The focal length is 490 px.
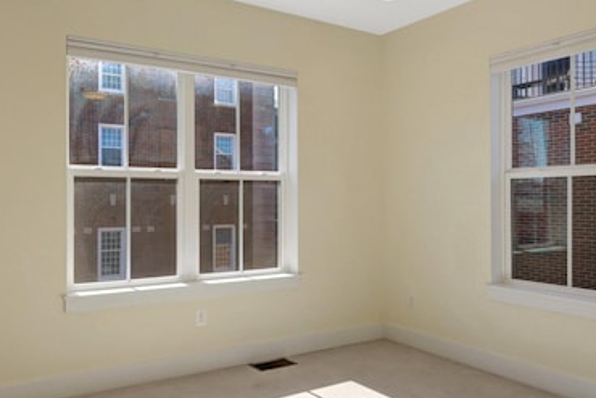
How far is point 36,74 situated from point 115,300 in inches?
60.0

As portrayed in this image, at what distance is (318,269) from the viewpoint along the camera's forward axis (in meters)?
4.21

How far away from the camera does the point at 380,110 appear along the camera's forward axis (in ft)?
15.3

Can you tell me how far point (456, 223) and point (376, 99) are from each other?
4.38ft

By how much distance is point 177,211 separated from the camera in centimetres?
353

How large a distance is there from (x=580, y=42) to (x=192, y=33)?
2.53 metres

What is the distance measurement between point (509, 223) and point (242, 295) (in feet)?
6.76

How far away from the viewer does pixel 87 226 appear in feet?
10.3

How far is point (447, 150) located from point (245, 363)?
2.31 m

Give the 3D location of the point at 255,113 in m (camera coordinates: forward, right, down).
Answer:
(3.98, -0.36, -0.69)

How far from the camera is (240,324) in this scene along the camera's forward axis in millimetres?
3733

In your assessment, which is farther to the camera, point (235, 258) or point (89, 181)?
point (235, 258)

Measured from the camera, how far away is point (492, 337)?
3.86m

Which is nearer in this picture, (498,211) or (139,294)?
(139,294)

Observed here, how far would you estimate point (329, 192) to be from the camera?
4.29 m

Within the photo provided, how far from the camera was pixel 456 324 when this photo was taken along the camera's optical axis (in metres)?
4.09

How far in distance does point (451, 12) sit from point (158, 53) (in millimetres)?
2336

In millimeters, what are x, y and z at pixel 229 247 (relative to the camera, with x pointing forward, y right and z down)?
(3824, -552, 380)

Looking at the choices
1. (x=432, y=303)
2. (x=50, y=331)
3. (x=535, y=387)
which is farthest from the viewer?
(x=432, y=303)

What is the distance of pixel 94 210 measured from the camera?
3169 mm

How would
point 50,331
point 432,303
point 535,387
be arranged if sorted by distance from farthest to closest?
point 432,303
point 535,387
point 50,331

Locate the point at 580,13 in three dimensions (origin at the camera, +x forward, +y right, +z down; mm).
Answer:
(3402, 1732, -1160)
